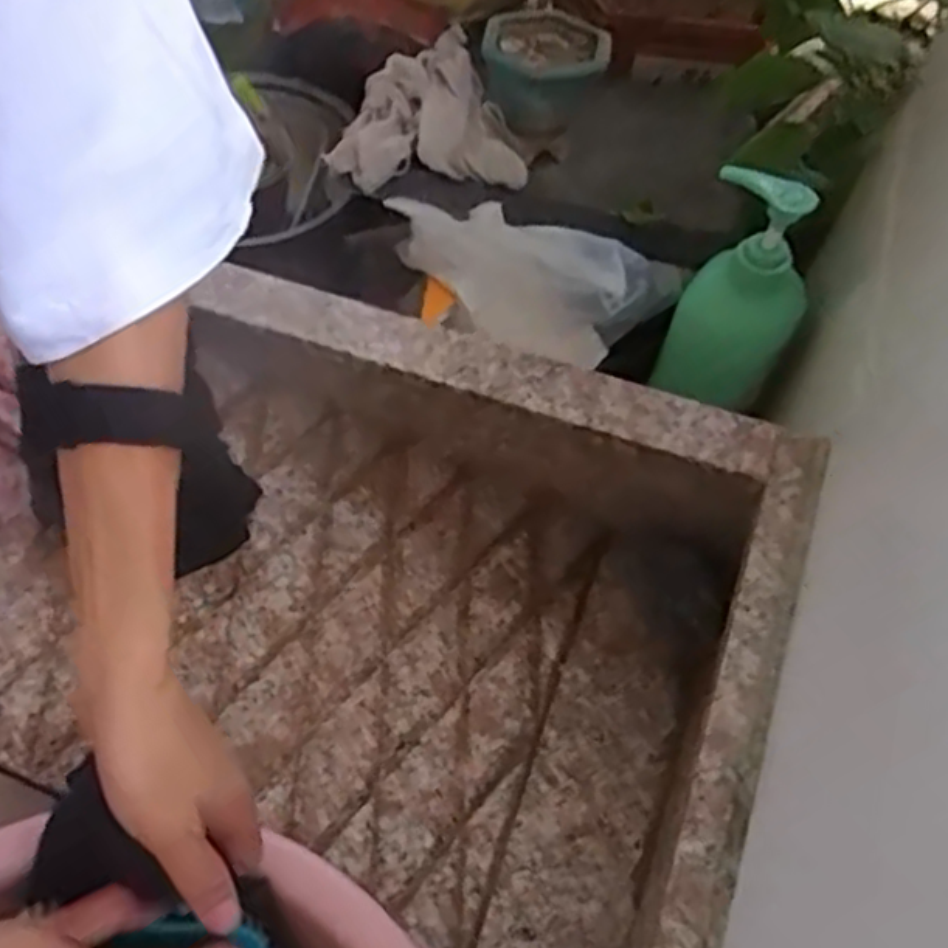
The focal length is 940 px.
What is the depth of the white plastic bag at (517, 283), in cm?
67.3
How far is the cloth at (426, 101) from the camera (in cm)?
72.6
